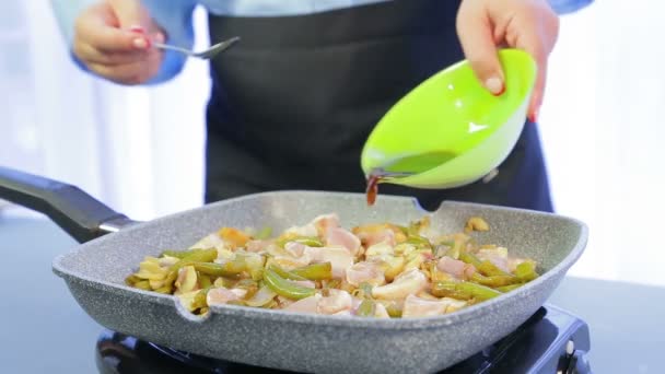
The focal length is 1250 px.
Question: How far does the green bowl @ (x=453, y=126) lie from the point of view of this shot in cm?
Answer: 82.9

Question: Is the metal spoon more than 47 cm from where the picture was taken? (yes/no)
Answer: Yes

Question: From where the camera is, is the spot at pixel (x=263, y=42) the more distant one compared to the chicken piece @ (x=429, y=306)? (yes/no)
Answer: Yes

Question: How far is the green bean @ (x=464, y=290) from where the picture was taken in cm?
Answer: 69.3

Question: Between the spot at pixel (x=503, y=33) and the spot at pixel (x=369, y=1), which is further from where the shot was taken?
Answer: spot at pixel (x=369, y=1)

Question: Compute the depth of the spot at pixel (x=641, y=292) in camera coordinates. Measure in cm.
Answer: 86.2

